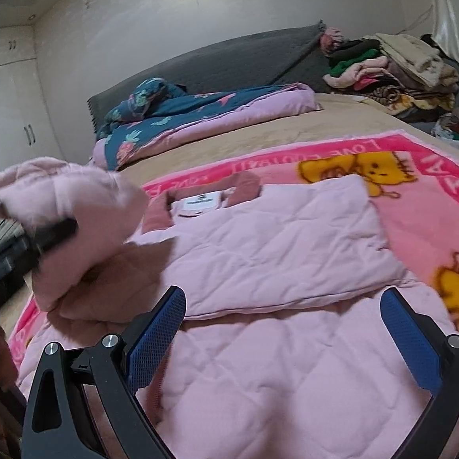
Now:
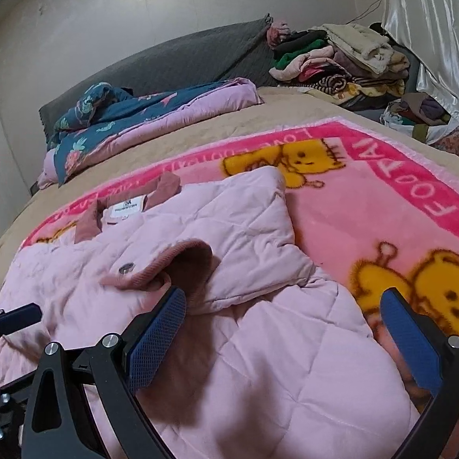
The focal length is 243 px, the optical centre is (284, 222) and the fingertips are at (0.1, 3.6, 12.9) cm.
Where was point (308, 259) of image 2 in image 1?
[401, 263]
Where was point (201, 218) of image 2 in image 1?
[301, 220]
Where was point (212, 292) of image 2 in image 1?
[322, 288]
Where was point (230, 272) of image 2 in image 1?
[340, 271]
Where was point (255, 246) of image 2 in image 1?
[359, 249]
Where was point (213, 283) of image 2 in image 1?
[323, 280]
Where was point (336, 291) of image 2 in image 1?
[428, 292]
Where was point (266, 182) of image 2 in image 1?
[359, 191]
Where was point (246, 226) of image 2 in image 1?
[349, 230]
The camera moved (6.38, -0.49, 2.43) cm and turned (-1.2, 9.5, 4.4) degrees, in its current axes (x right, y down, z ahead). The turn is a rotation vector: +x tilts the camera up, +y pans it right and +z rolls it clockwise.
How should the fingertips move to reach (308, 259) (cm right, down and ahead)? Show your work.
In image 1: (401, 263)
Lens distortion: too large to triangulate
Depth by eye ~ 22.0 cm
Right of the camera = (x - centre x) * depth / focal length = (308 - 284) * 22.0 / 243 = 2.2 cm
Down from the camera = (y - centre y) * depth / focal length = (259 - 222) * 22.0 / 243 = 3.3 cm
Offset = (right, down, depth) - fingertips = (2.2, 3.3, 22.0) - (0.1, 3.6, 12.9) = (2.1, -0.3, 9.1) cm
If I closed now, would that point be between the fingertips? no
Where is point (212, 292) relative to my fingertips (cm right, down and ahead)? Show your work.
In image 1: (322, 288)
Lens distortion: too large to triangulate
Depth by eye ~ 18.7 cm
Right of the camera ~ -5.9 cm
Down from the camera ~ 5.7 cm
Offset = (right, down, depth) - fingertips = (-5.9, 5.7, 18.7) - (0.1, 3.6, 12.9) = (-6.0, 2.1, 5.8) cm
If I closed now, would that point be between the fingertips? no
